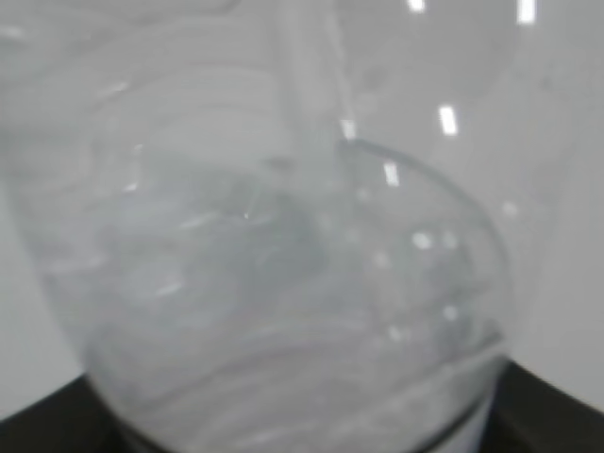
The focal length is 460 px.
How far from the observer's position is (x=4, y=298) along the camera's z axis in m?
0.297

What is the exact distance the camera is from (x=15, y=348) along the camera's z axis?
0.294 m

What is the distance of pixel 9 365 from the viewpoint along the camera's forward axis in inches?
11.50
